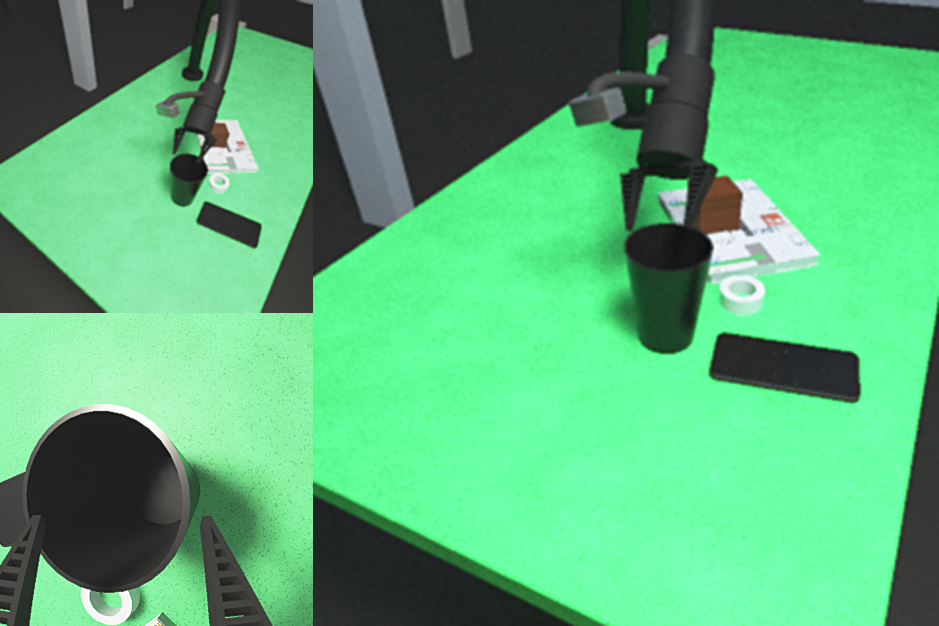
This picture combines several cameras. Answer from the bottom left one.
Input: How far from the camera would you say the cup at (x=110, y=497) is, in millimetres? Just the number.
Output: 210
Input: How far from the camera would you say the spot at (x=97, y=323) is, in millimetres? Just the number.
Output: 260
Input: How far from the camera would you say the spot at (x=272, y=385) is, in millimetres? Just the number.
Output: 211
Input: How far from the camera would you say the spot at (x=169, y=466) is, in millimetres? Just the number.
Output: 230
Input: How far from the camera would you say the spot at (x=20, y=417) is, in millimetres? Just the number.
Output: 285
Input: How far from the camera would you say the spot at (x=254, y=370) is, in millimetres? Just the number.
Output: 215
